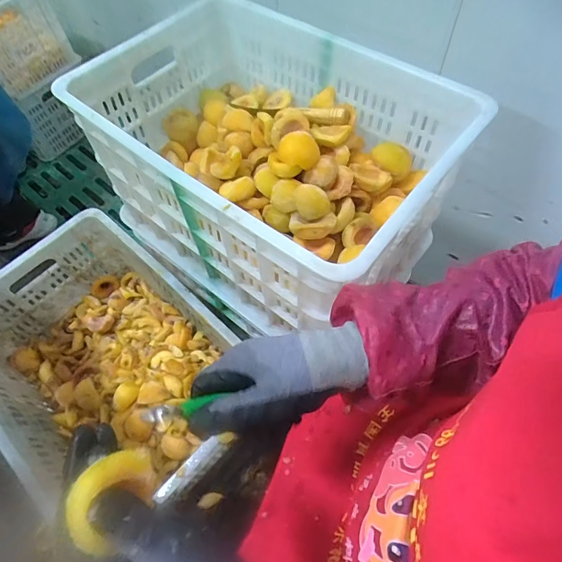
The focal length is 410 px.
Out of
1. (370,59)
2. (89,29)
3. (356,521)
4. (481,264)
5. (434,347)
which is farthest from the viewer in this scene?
(89,29)

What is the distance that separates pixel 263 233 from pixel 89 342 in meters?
0.627

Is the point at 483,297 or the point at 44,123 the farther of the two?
the point at 44,123

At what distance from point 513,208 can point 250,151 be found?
575mm

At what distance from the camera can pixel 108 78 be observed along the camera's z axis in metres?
0.622

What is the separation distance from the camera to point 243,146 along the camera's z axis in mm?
665

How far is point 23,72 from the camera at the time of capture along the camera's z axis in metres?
1.496

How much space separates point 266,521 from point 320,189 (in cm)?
46.7

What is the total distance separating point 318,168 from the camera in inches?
23.42

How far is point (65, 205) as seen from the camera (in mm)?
1640

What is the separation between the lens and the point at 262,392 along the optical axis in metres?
0.314

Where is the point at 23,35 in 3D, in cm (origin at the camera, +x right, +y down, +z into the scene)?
(-91.7, -87.6, 142.4)

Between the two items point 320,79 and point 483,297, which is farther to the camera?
point 320,79

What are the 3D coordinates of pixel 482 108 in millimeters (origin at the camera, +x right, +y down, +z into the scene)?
(267, -227, 537)

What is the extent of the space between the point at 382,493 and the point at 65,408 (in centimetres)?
66.3

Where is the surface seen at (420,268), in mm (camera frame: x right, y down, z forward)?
(387, -34, 1127)

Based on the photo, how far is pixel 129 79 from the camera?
0.655 m

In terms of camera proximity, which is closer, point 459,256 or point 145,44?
point 145,44

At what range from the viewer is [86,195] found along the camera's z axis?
164.8 cm

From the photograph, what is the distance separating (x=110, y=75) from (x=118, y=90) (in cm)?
2.9

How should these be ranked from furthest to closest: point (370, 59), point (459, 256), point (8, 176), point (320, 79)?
point (8, 176) → point (459, 256) → point (320, 79) → point (370, 59)

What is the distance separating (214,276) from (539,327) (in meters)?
0.534

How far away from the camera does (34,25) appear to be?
1429 mm
